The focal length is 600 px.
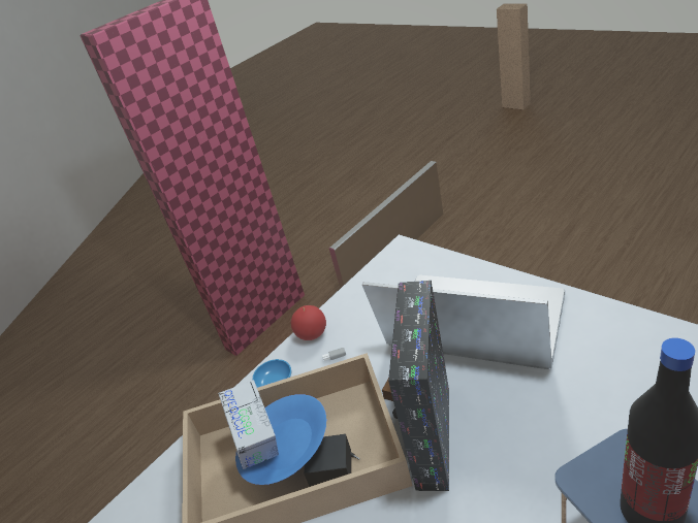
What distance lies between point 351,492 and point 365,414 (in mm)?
189

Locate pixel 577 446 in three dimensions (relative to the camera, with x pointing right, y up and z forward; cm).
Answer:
(39.0, -31.5, 103.4)

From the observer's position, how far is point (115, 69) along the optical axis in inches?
76.48

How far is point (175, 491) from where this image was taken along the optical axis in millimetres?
1127

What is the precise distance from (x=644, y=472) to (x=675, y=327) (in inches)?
23.19

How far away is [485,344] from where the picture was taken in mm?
1173

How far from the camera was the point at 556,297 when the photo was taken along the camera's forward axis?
1304mm

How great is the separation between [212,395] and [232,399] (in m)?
1.568

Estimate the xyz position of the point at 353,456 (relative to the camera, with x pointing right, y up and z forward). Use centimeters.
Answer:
(0.8, -35.6, 110.0)

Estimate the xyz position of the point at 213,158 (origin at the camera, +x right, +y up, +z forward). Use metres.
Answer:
(-0.533, 0.405, 2.333)

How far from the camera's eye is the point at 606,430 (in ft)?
3.432

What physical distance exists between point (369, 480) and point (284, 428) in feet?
0.688

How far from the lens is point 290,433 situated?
43.98 inches

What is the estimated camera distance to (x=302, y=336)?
1.340m

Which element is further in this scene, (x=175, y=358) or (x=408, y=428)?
(x=175, y=358)

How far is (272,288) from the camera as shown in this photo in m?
2.784

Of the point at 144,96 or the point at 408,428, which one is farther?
the point at 144,96

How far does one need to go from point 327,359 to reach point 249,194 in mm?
1366

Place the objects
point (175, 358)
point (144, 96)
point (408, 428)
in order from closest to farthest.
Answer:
point (408, 428), point (144, 96), point (175, 358)

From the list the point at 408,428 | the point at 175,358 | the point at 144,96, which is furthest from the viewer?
the point at 175,358

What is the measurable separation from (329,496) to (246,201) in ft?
5.572

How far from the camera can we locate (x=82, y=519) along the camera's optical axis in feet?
7.268
